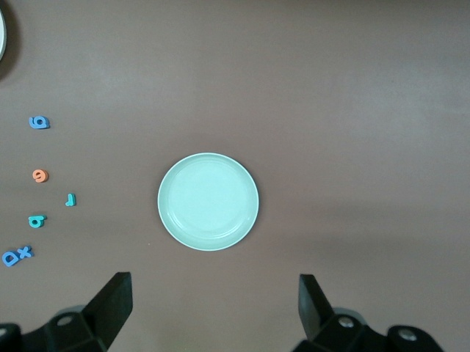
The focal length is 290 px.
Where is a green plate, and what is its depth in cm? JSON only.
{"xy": [208, 201], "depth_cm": 58.0}
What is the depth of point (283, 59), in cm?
54.0
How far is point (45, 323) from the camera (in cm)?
63.0
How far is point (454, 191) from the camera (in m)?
0.576
